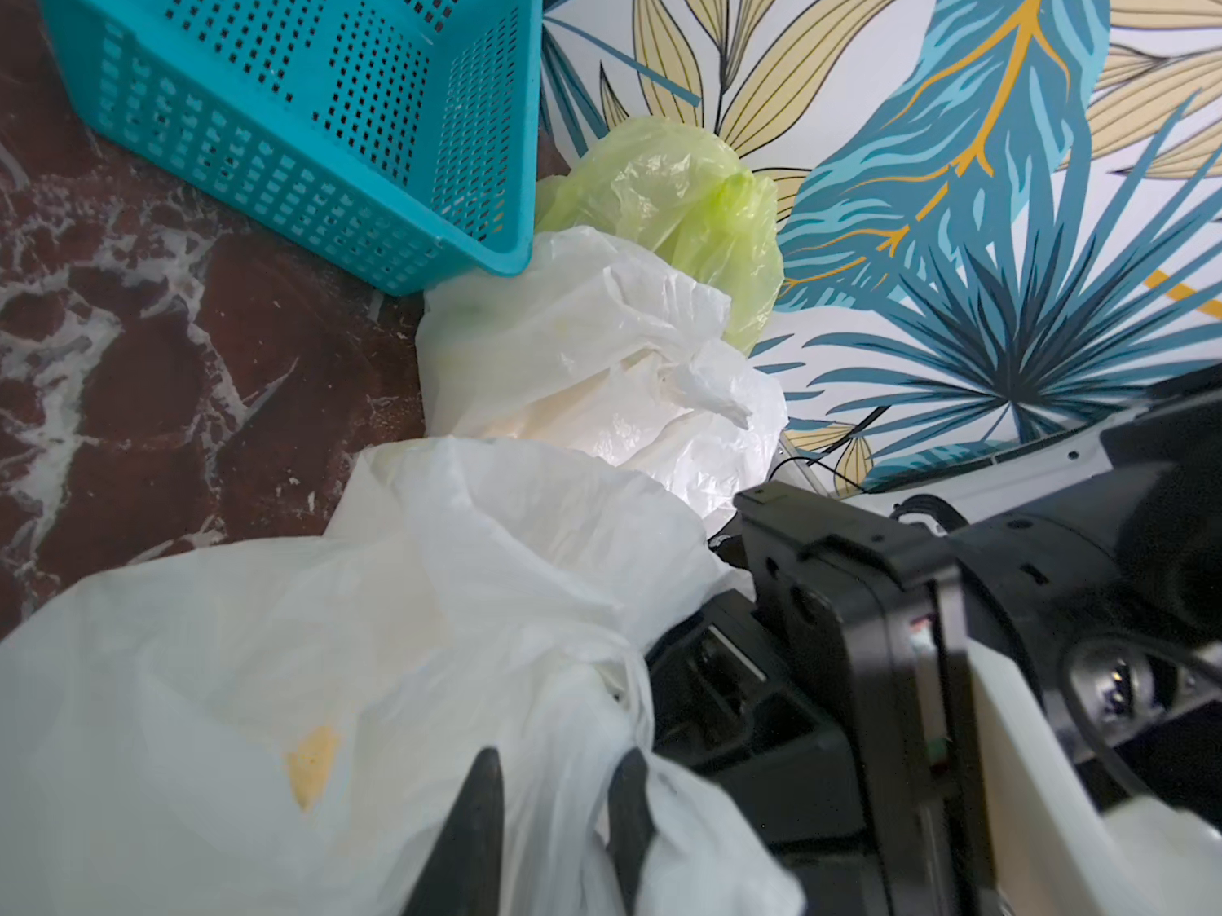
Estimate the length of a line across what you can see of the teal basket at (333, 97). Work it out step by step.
Actual span ~ 25.2 cm
Edges: (101, 132), (536, 132)
Span in pixels = 536 - 101 = 435 px
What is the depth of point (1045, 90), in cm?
49.6
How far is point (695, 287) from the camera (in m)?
0.339
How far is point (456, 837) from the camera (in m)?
0.073
